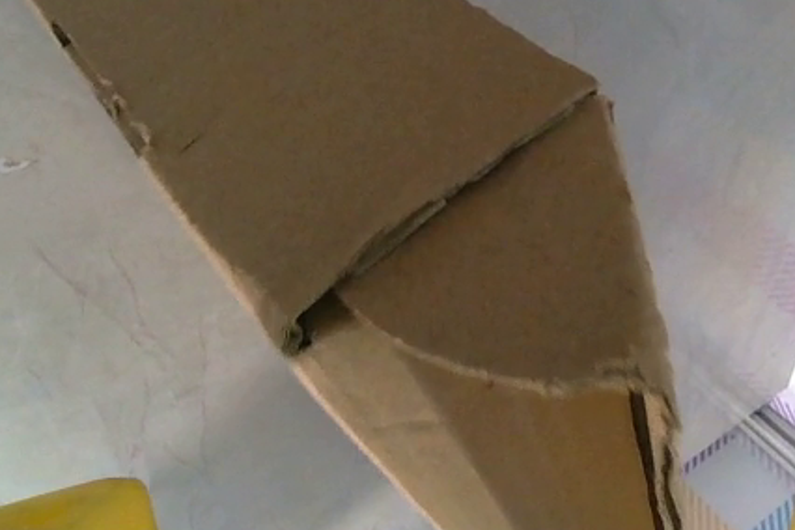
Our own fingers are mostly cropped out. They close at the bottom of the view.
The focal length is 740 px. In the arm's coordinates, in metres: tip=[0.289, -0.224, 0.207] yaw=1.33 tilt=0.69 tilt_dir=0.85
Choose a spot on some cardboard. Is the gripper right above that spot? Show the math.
Cardboard: at (396, 174)
Spot straight below the gripper: (72, 5)
Offset right in the picture: about 0.014 m
Offset up in the picture: about 0.025 m (as if seen from straight overhead; perspective puts the point's pixel below the landing spot)
Picture right, in the arm's axes = (cos(yaw), sin(yaw)) = (cos(1.33), sin(1.33)) = (0.238, 0.971)
Picture up, in the arm's axes = (-sin(yaw), cos(yaw)) = (-0.971, 0.238)
Move = offset right * picture right + offset up * picture up = 0.014 * (0.238, 0.971) + 0.025 * (-0.971, 0.238) = (-0.021, 0.020) m
Goal = tip + move = (0.289, -0.224) + (-0.021, 0.020) = (0.268, -0.204) m
Length of the move = sqrt((-0.021)^2 + 0.020^2) = 0.029 m
Lined up (within 0.02 m)? 0.029 >= 0.02, so no
